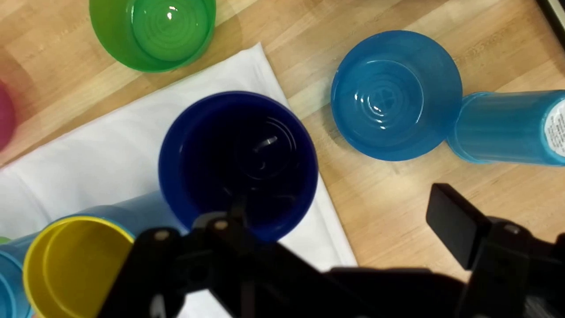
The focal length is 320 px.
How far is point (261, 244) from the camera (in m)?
0.097
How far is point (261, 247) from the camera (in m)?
0.094
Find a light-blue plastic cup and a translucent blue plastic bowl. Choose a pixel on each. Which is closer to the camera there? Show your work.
Light-blue plastic cup: at (503, 128), depth ≈ 26.1 cm
Translucent blue plastic bowl: at (397, 94), depth ≈ 34.3 cm
Depths: 26.1 < 34.3
Closer to the camera: light-blue plastic cup
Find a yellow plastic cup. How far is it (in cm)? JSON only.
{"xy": [75, 270], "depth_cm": 24.7}
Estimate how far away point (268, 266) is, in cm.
8.6
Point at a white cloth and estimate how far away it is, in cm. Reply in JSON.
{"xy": [108, 148], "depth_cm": 35.9}
